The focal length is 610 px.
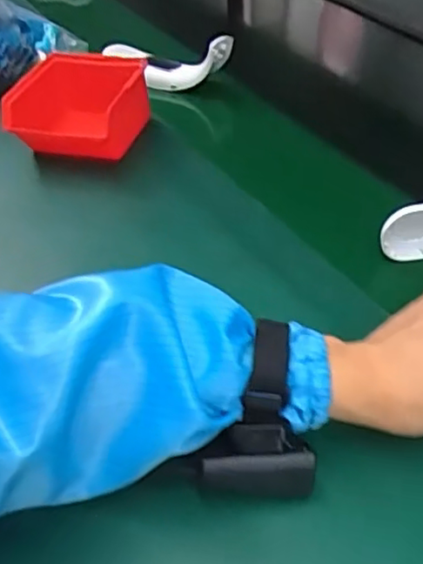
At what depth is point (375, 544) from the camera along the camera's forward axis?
1.118 ft

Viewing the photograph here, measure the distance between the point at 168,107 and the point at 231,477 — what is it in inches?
23.92

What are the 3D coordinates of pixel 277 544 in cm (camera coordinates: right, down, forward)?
(3.9, 15.6, 34.4)

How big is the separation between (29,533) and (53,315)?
13.6 cm

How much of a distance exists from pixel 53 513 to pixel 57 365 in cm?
11.1

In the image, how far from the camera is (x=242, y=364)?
0.339 meters

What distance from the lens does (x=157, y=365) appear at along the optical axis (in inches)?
12.51

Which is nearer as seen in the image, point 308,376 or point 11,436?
point 11,436

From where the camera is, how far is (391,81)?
1.513 meters

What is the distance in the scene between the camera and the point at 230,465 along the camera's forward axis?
1.121ft

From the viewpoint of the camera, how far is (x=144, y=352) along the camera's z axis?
1.047ft

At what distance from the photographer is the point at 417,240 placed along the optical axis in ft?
1.813

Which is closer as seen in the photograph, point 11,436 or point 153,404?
point 11,436

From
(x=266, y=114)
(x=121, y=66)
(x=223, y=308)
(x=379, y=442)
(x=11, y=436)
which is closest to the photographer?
(x=11, y=436)

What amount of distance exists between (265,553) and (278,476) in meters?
0.047

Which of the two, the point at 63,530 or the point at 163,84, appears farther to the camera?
the point at 163,84

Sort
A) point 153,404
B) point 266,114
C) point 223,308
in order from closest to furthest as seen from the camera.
point 153,404 → point 223,308 → point 266,114

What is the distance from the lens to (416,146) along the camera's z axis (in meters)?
1.580

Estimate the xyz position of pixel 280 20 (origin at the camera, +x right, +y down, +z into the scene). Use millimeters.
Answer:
(290, -1068, 2704)

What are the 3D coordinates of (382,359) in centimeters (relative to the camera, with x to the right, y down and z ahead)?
(10.2, 4.7, 35.8)

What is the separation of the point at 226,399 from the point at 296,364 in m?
0.046

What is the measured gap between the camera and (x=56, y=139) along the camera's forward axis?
691 mm

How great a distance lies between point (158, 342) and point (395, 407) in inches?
5.65
